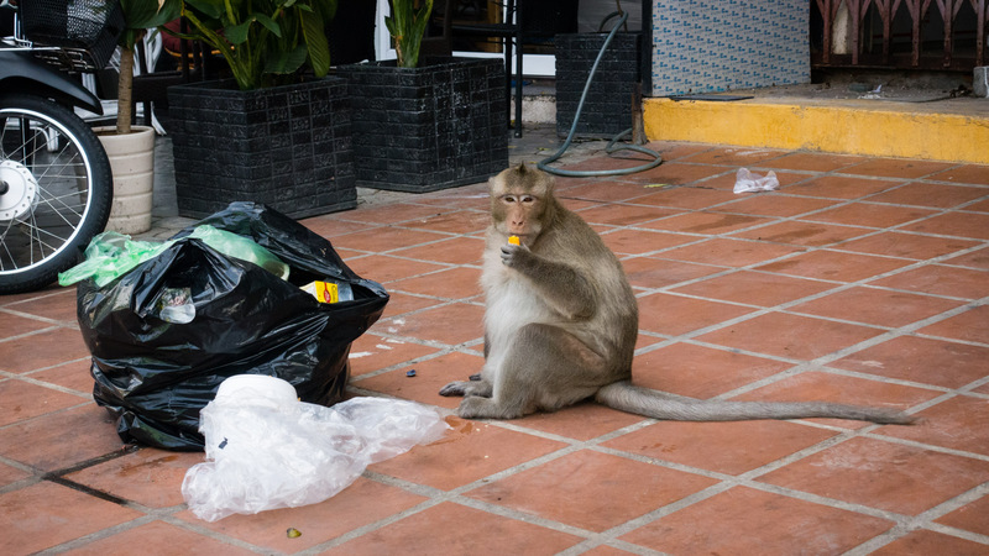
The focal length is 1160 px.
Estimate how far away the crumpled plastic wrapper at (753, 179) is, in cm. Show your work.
Endpoints: (733, 188), (779, 184)
Actual size ≈ 28.1 cm
Apparent size = √((779 − 733)² + (188 − 184)²) = 46 px
Depth = focal length × actual size ÷ apparent size = 1160 × 28.1 ÷ 46 = 708.6 cm
